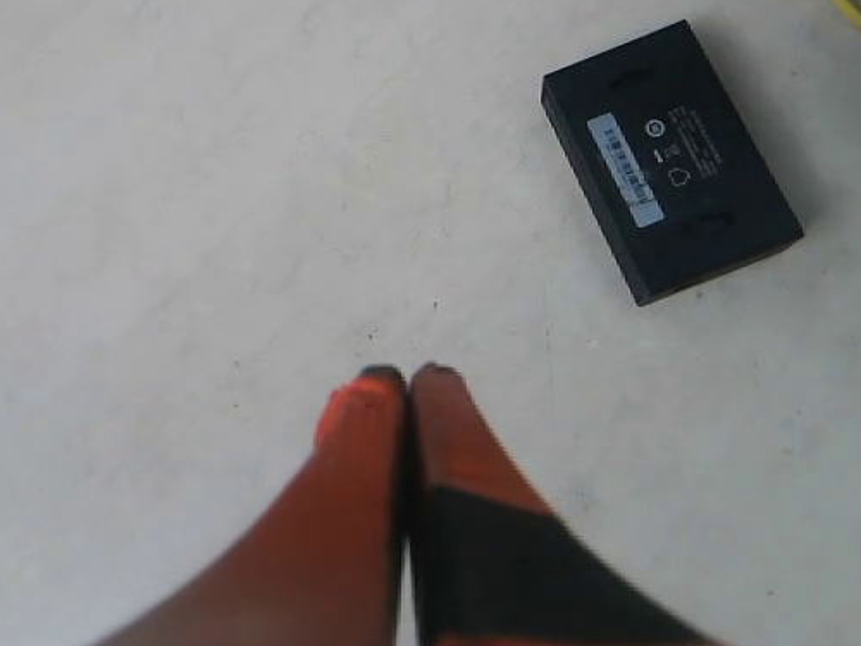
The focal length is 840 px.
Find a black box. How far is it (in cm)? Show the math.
Location: (687, 204)
Edge pixels: (615, 49), (722, 272)
Span in pixels = sqrt((722 - 615)^2 + (272 - 49)^2) = 247 px
Physical span: about 8.1 cm
Depth = focal length * physical span / span in pixels = 840 * 8.1 / 247 = 27.5 cm
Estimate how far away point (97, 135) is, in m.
0.321
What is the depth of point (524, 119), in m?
0.304
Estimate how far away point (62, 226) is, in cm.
31.2
